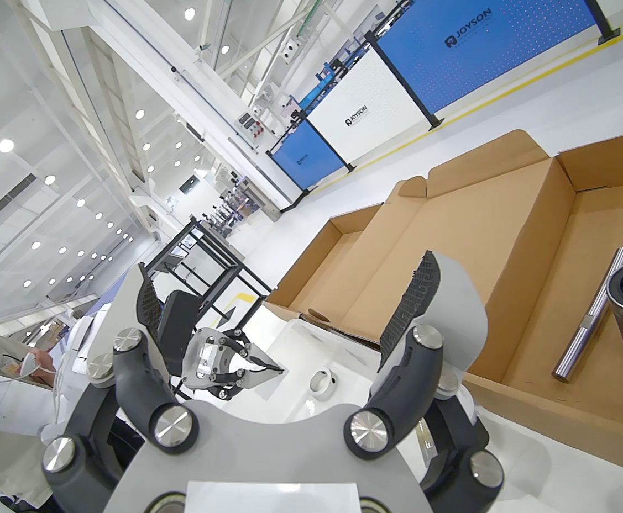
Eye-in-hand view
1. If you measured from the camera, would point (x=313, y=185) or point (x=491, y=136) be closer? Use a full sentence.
Of point (x=491, y=136) and point (x=313, y=185), the one nearer the lens is point (x=491, y=136).
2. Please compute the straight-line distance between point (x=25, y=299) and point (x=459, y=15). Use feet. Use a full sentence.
Between point (x=25, y=299) and point (x=459, y=15), the distance is 24.7 feet.
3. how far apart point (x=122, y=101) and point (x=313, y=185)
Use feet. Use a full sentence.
The 3D distance between point (x=122, y=101) and point (x=313, y=185) comes to 11.1 feet.
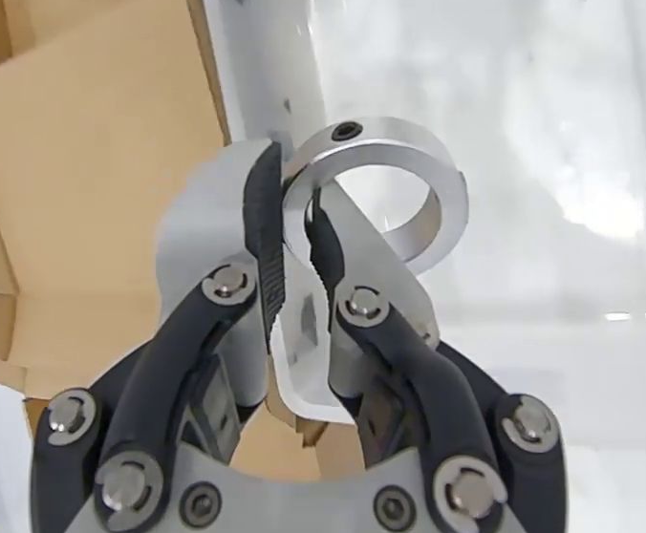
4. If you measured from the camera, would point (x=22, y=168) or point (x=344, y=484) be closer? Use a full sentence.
Of point (x=344, y=484) and point (x=22, y=168), the one nearer the lens is point (x=344, y=484).
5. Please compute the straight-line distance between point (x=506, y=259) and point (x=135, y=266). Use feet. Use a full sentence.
Between point (x=506, y=259) and point (x=135, y=266), the distance is 0.8 feet.
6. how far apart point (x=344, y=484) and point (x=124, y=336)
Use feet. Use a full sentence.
The 3D distance between point (x=344, y=484) and point (x=124, y=336) comes to 1.1 feet.
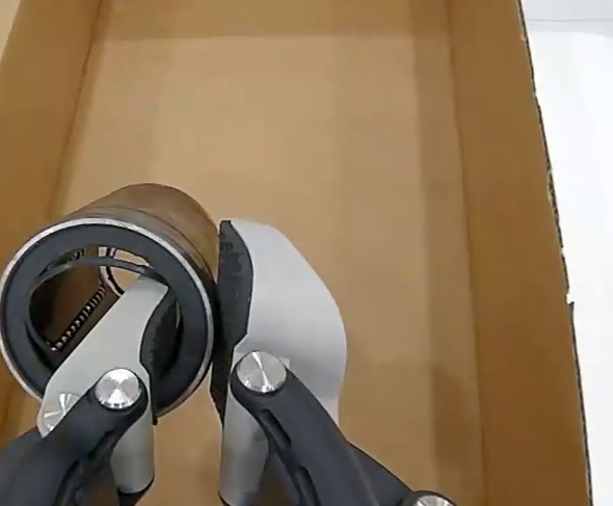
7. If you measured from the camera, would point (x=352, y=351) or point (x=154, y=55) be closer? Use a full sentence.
Of point (x=154, y=55) and point (x=352, y=351), the one nearer the lens is point (x=352, y=351).
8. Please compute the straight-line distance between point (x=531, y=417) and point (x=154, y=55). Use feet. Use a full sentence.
Between point (x=531, y=417) and point (x=154, y=55), the distance is 0.8 feet.
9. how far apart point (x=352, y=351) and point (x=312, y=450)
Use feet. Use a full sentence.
The 3D distance between point (x=352, y=351) and point (x=312, y=450) comes to 0.5 feet.
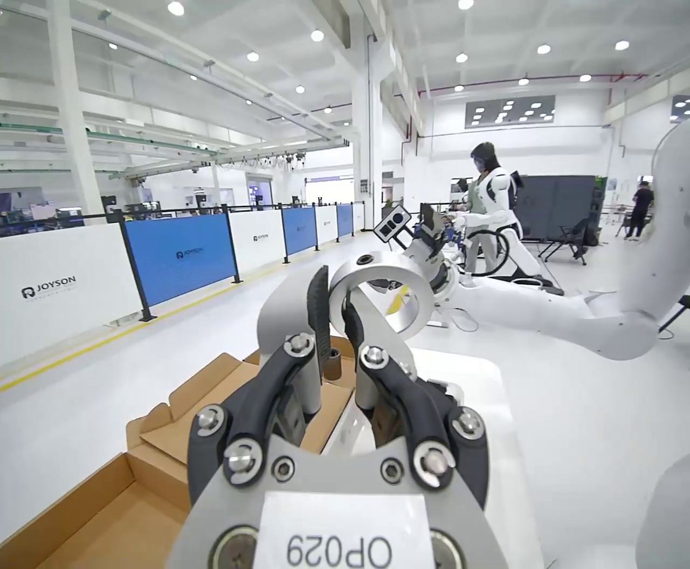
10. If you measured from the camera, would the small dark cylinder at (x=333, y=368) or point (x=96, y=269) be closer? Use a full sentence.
Of point (x=96, y=269) and the small dark cylinder at (x=333, y=368), the one nearer the lens is the small dark cylinder at (x=333, y=368).
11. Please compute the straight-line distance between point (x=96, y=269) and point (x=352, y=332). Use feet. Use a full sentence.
Between point (x=96, y=269) and point (x=352, y=332), the distance is 10.4 feet.
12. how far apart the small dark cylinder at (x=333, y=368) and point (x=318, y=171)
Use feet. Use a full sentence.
The 3D distance between the small dark cylinder at (x=333, y=368) and point (x=318, y=171) comes to 23.7 feet.
